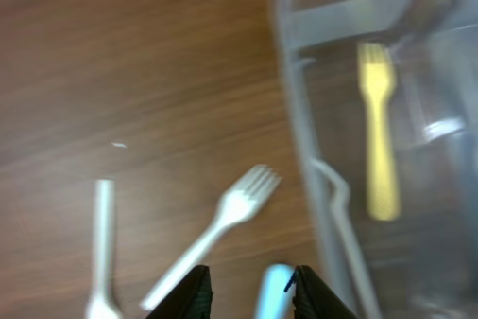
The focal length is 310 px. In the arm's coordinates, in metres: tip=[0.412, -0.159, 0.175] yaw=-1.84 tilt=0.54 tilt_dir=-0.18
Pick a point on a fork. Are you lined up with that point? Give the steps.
Fork: at (243, 199)
Spot straight below the gripper: (263, 224)
Gap right in the picture: about -0.020 m
Gap up in the picture: about 0.023 m
Picture right, in the arm's axes = (cos(yaw), sin(yaw)) = (cos(-1.84), sin(-1.84)) = (-0.266, -0.964)
Picture up, in the arm's axes = (-sin(yaw), cos(yaw)) = (0.964, -0.266)
Move = gap right * picture right + gap up * picture up = -0.020 * (-0.266, -0.964) + 0.023 * (0.964, -0.266) = (0.027, 0.013) m
Goal = tip + move = (0.412, -0.159) + (0.027, 0.013) = (0.439, -0.146) m
Length of the move = sqrt(0.027^2 + 0.013^2) = 0.030 m
Lined up (within 0.02 m)? 0.030 >= 0.02, so no
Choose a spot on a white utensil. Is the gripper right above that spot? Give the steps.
White utensil: at (102, 315)
Spot straight below the gripper: (263, 224)
Gap right in the picture: about -0.146 m
Gap up in the picture: about -0.085 m
Picture right, in the arm's axes = (cos(yaw), sin(yaw)) = (cos(-1.84), sin(-1.84)) = (-0.266, -0.964)
Picture up, in the arm's axes = (-sin(yaw), cos(yaw)) = (0.964, -0.266)
Move = gap right * picture right + gap up * picture up = -0.146 * (-0.266, -0.964) + (-0.085) * (0.964, -0.266) = (-0.043, 0.163) m
Goal = tip + move = (0.412, -0.159) + (-0.043, 0.163) = (0.369, 0.004) m
Length of the move = sqrt((-0.043)^2 + 0.163^2) = 0.169 m
Lined up (within 0.02 m)? 0.169 >= 0.02, so no
